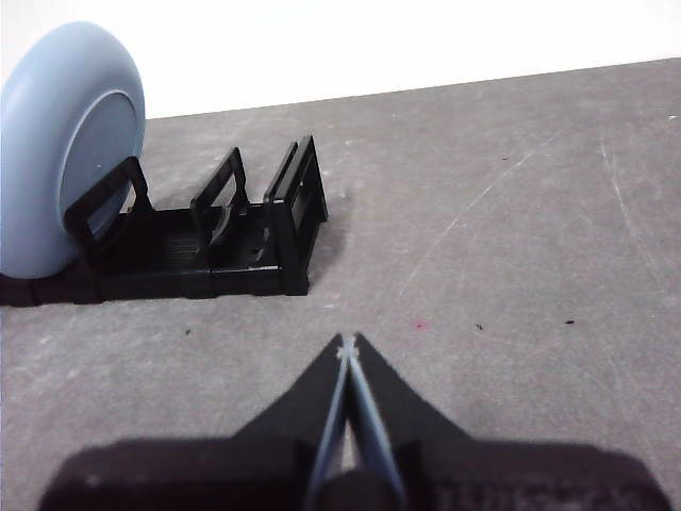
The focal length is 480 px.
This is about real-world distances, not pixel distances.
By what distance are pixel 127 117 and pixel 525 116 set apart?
1.436ft

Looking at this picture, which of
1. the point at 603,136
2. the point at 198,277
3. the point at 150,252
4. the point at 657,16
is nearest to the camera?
the point at 198,277

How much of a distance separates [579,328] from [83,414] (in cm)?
29.6

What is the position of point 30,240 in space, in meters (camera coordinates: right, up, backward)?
(-0.211, 0.009, -0.319)

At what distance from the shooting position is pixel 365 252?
0.386 metres

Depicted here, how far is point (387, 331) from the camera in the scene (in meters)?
0.307

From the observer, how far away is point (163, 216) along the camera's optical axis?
1.482 feet

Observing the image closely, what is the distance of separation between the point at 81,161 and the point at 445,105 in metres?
0.469

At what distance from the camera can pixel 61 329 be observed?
0.353 meters

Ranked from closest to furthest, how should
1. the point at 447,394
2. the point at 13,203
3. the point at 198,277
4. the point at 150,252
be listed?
the point at 447,394, the point at 13,203, the point at 198,277, the point at 150,252

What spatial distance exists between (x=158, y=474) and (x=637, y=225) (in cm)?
39.5

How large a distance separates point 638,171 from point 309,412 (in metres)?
0.445

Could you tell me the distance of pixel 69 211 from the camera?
0.339 meters

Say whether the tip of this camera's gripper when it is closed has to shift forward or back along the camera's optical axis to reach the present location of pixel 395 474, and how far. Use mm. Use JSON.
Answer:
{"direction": "back", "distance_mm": 62}

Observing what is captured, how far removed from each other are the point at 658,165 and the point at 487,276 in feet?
0.745

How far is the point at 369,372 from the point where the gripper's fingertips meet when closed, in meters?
0.030

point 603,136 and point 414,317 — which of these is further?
point 603,136

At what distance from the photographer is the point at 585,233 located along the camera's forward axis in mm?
364

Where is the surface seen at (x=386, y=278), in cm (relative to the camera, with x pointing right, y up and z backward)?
(2.8, -1.8, -35.4)

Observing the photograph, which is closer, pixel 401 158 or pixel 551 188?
pixel 551 188

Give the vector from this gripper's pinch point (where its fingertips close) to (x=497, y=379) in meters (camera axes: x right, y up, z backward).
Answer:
(0.082, -0.043, -0.130)

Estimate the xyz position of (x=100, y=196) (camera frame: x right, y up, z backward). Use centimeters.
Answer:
(-19.2, 4.5, -37.3)

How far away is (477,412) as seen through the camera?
248 millimetres

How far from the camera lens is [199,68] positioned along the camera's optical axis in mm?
755

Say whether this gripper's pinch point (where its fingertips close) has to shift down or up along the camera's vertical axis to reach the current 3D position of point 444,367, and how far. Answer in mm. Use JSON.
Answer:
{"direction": "down", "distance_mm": 39}

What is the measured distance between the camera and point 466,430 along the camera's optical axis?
241mm

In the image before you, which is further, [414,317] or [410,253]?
[410,253]
